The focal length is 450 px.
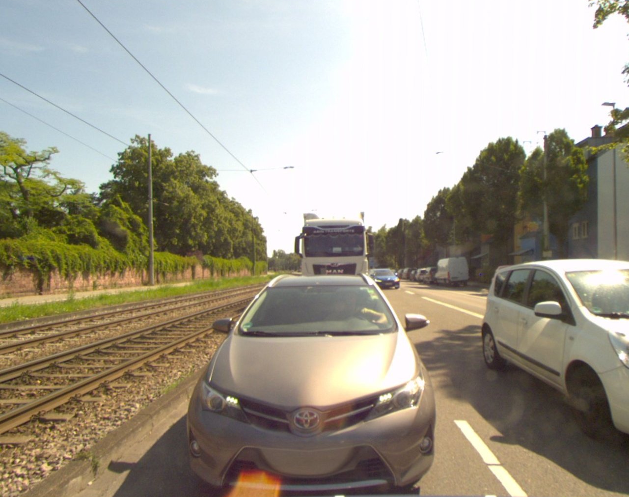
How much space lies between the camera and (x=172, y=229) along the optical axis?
51.0 m

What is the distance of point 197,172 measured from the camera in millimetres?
63238

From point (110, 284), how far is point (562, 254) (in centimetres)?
3064

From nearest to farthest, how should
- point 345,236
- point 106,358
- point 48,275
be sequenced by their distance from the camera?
point 106,358 → point 345,236 → point 48,275

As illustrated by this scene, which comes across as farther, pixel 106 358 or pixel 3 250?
pixel 3 250

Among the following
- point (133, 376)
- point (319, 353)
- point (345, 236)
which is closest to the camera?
point (319, 353)

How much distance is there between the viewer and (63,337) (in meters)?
11.8

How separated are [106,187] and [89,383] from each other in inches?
3085

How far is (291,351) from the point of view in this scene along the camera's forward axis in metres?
3.69

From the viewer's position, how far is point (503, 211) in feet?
126

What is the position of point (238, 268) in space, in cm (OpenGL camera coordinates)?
(-1184, -334, -7195)

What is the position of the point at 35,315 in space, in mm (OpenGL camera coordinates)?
(-8019, -1981, -13380)

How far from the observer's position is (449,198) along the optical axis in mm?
52153

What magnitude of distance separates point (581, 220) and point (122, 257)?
32.7 metres

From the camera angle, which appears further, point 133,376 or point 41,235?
point 41,235

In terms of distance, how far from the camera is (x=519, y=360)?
5.02m

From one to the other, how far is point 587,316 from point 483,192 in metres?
36.3

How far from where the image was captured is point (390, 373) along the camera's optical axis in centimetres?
318

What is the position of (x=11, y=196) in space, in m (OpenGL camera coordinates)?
(-27.34, 4.57, -42.72)

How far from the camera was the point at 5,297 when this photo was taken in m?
19.9

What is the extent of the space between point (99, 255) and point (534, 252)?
31.2 meters

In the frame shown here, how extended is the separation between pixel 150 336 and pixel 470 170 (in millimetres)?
37082

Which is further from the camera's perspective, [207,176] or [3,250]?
[207,176]
